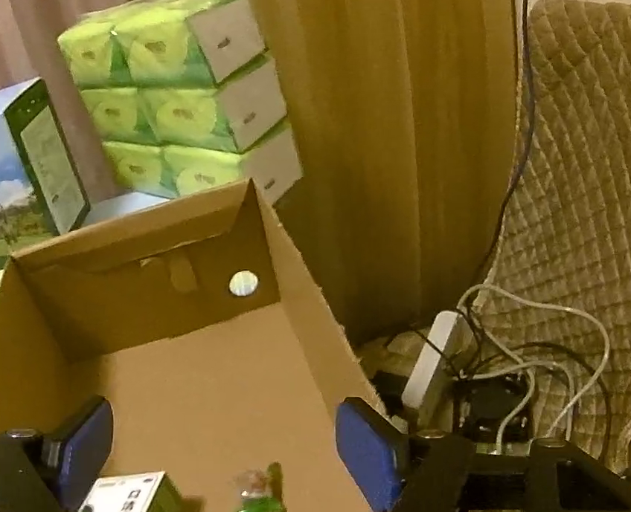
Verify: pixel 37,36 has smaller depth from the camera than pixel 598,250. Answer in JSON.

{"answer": false}

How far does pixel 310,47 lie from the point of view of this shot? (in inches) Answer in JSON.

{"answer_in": 27.9}

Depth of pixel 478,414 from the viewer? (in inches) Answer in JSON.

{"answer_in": 29.5}

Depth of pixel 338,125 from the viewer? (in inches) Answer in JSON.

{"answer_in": 30.7}

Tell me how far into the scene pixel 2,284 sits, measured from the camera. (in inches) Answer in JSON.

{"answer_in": 14.4}

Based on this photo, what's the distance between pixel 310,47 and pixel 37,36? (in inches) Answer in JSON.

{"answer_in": 37.3}

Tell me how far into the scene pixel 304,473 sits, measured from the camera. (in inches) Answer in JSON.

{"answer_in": 14.0}

